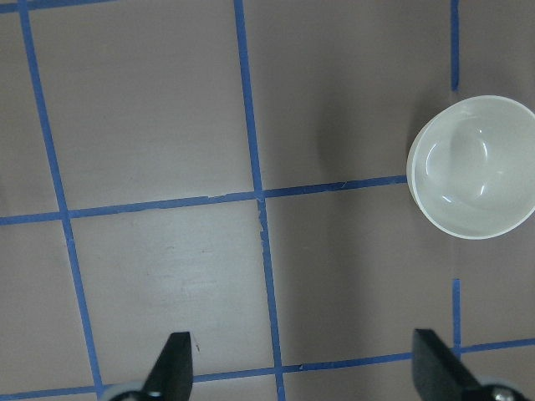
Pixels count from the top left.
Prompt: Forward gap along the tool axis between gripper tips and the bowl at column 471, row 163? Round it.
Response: Approximately 31 centimetres.

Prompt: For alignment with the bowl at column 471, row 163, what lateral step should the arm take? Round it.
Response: Right: 23 centimetres.

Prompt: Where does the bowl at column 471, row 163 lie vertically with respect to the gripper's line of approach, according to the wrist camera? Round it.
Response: Up: 7 centimetres.

